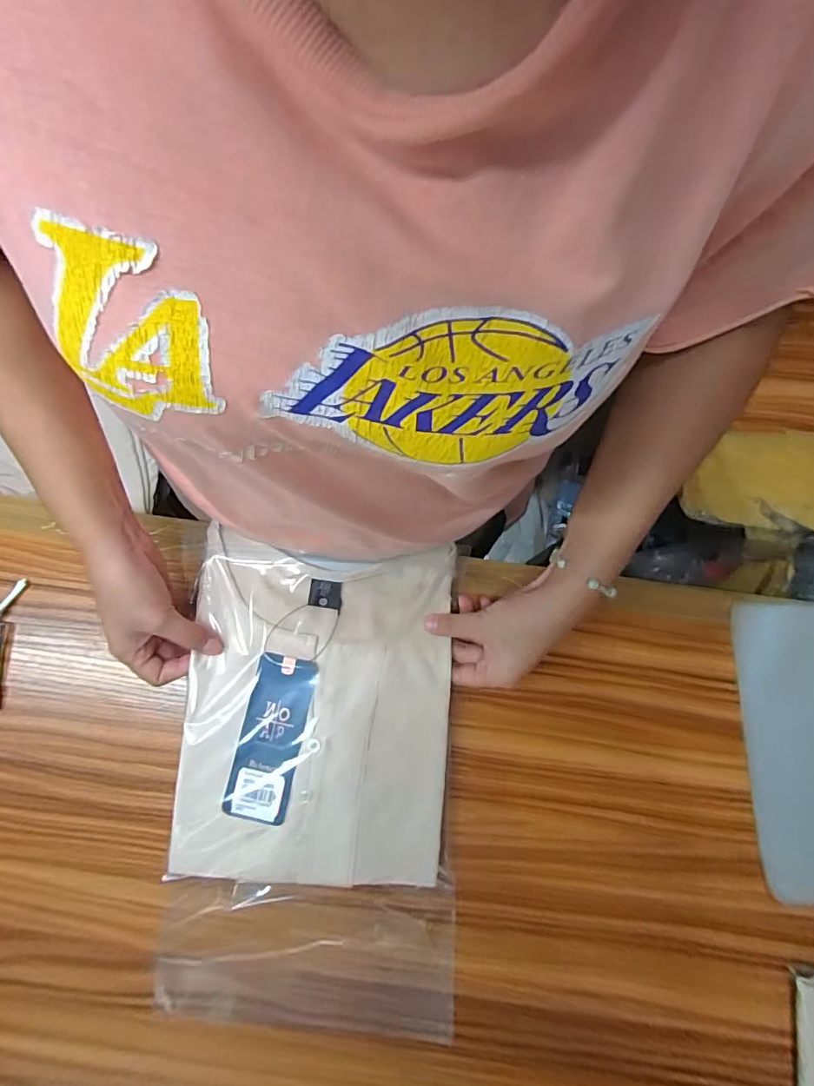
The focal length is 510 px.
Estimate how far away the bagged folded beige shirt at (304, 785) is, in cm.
40.3
